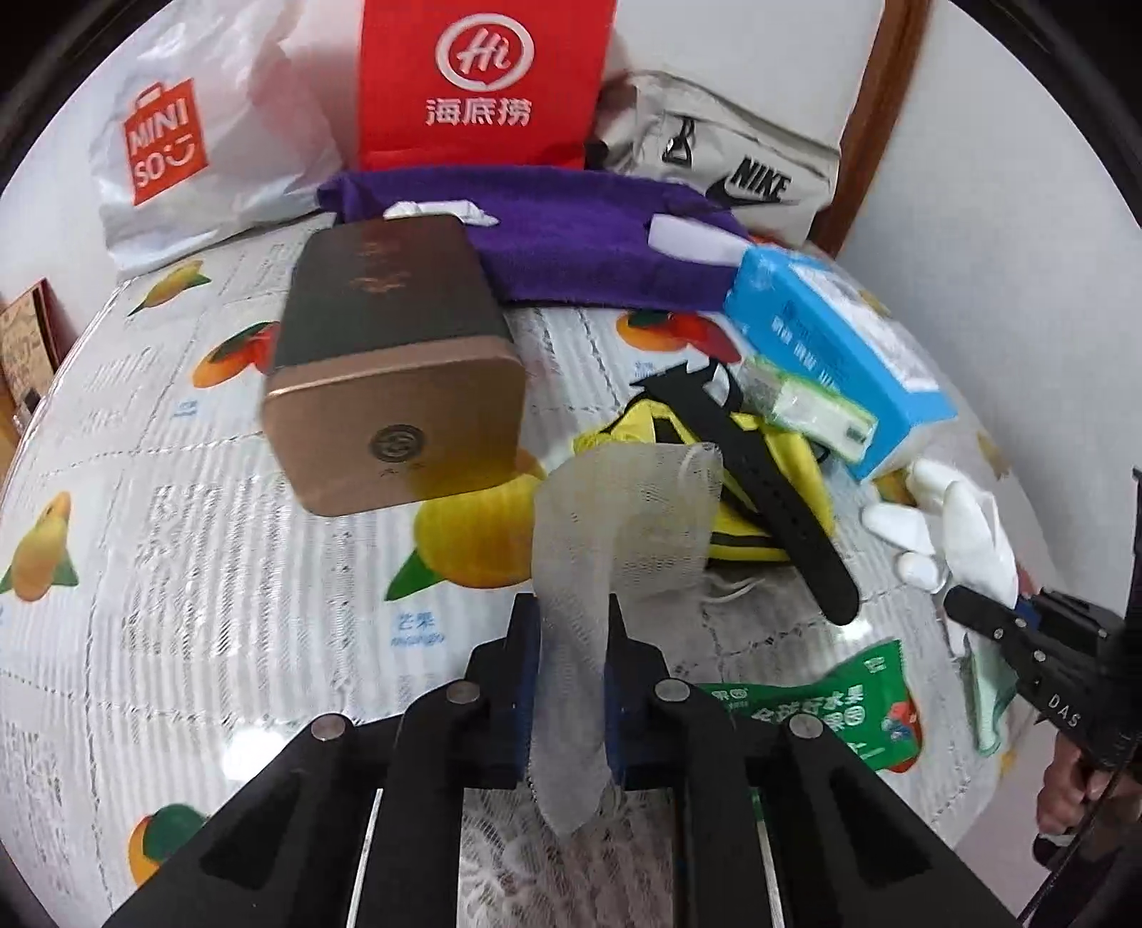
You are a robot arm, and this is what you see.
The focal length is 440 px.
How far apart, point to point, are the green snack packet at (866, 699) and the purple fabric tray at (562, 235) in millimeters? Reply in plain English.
Just about 351 millimetres.
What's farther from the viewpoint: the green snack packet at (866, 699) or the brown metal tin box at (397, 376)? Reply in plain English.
The green snack packet lies farther out.
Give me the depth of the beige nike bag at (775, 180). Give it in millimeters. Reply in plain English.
Roughly 373 millimetres from the viewpoint.
